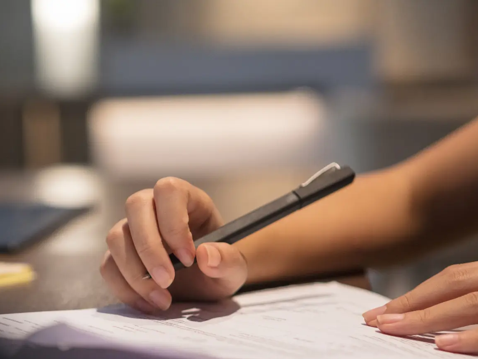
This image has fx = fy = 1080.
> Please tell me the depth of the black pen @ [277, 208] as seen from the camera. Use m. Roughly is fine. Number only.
0.62
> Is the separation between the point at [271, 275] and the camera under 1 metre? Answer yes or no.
Yes.
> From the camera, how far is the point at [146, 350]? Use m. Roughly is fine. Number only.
0.50
